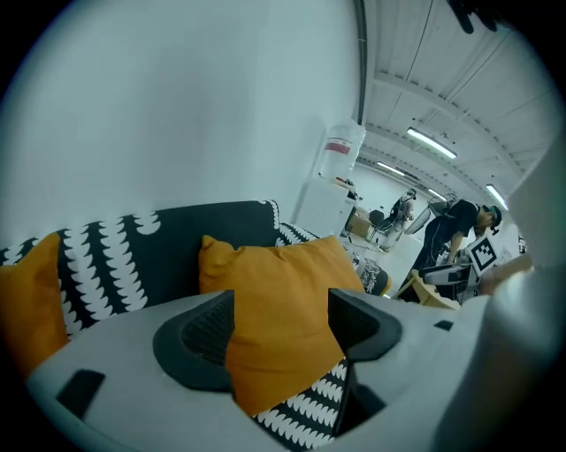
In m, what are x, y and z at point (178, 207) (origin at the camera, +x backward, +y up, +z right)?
(-0.255, 0.036, -0.244)

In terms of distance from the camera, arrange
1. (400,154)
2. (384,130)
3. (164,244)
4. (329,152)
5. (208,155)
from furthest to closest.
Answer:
1. (400,154)
2. (384,130)
3. (329,152)
4. (208,155)
5. (164,244)

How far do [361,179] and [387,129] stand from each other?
8.973 feet

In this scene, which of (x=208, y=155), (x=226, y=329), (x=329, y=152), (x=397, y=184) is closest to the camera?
(x=226, y=329)

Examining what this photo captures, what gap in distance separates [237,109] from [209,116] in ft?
0.295

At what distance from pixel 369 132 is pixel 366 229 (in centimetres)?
286.3

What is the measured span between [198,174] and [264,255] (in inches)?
10.18

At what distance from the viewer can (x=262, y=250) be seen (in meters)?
0.344

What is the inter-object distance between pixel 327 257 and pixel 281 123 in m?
0.537

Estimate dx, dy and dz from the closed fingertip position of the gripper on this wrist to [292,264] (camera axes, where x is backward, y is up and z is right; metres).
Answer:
(-0.234, -0.054, 0.010)

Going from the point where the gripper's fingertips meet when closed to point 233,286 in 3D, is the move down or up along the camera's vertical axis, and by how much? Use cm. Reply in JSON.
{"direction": "down", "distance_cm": 6.5}

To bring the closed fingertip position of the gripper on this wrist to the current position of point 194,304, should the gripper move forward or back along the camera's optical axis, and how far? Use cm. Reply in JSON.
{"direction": "back", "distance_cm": 5.4}

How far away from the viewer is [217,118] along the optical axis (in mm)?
249

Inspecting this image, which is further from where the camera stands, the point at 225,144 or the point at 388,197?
the point at 388,197

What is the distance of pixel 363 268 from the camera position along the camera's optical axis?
1.599 ft

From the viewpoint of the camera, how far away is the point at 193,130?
217 mm

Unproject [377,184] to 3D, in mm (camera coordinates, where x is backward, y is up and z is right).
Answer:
(-4999, 1688, 3960)

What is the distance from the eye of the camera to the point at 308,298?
0.274 metres

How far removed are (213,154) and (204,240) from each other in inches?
8.41

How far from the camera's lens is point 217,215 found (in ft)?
1.115

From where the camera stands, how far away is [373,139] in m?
3.415

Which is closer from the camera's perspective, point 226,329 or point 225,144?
point 226,329

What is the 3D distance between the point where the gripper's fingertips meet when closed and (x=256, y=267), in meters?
0.192

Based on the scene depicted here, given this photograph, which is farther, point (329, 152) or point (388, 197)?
point (388, 197)

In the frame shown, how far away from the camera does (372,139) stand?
3.435 meters

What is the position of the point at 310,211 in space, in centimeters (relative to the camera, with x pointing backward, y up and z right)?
(-98.5, 9.3, 19.0)

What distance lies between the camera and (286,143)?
56.0cm
